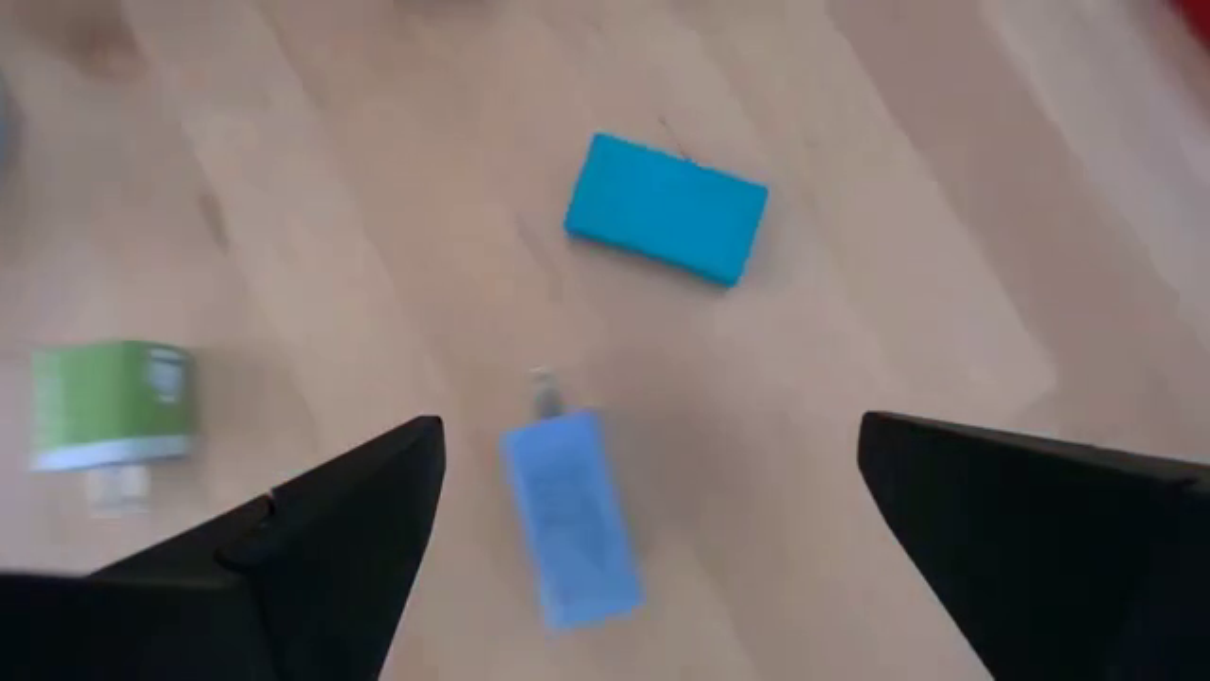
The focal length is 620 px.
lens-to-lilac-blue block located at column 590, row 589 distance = 162 mm.
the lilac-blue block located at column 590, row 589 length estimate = 54 mm.
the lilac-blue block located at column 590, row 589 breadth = 26 mm.
